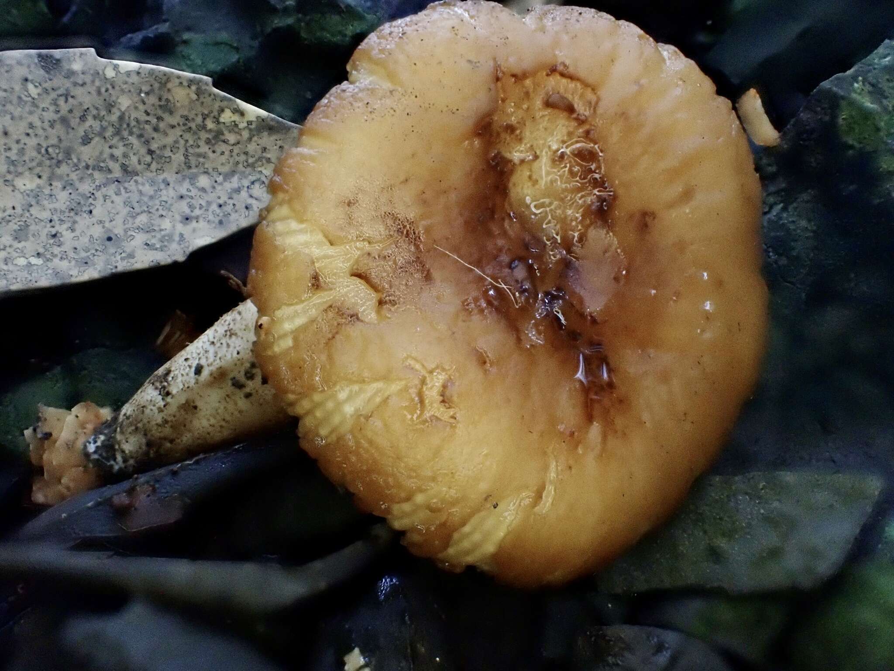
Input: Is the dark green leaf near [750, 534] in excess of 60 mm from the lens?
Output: Yes
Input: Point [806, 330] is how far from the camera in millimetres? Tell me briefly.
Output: The distance from the camera to point [806, 330] is 97 mm.
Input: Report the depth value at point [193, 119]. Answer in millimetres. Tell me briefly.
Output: The picture puts point [193, 119] at a depth of 116 mm.
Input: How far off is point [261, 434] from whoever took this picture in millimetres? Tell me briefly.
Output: The range from the camera to point [261, 434] is 104 mm.
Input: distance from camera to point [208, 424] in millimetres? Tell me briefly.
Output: Measured from the camera, point [208, 424] is 103 mm away.
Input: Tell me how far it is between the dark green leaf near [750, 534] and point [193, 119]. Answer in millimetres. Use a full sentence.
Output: In the real scene, the dark green leaf near [750, 534] and point [193, 119] are separated by 77 mm, point to point.
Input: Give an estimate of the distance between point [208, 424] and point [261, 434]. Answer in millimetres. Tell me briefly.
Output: The estimated distance from point [261, 434] to point [208, 424] is 6 mm.
